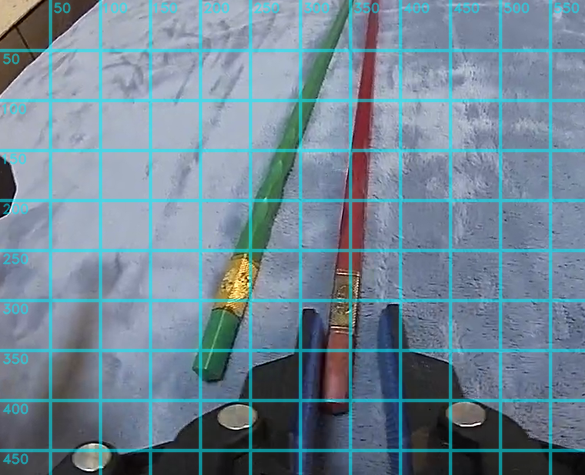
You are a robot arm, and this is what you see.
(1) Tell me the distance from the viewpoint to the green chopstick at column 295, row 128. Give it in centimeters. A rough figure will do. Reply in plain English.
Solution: Estimated at 18 cm.
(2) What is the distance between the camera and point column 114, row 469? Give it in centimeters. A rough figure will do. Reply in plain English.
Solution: The depth is 7 cm.
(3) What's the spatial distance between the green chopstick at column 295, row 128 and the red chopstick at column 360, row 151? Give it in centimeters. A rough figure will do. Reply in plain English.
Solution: Straight line: 3 cm.
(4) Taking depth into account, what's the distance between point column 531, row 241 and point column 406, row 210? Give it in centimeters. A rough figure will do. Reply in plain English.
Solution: About 4 cm apart.
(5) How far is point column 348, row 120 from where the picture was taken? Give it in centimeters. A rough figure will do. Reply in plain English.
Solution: It's about 18 cm away.
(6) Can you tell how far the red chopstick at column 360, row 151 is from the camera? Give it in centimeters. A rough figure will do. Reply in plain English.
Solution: It's 17 cm away.
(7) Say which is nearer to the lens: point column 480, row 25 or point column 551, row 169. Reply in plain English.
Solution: Point column 551, row 169, I think.
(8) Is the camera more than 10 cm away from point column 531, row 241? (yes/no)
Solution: yes
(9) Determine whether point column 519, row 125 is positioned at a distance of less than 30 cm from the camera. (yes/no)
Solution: yes
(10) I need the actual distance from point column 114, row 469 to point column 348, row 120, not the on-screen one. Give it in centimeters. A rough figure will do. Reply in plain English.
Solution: approx 15 cm
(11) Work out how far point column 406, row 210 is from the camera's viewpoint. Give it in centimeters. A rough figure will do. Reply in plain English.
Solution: Its depth is about 15 cm.
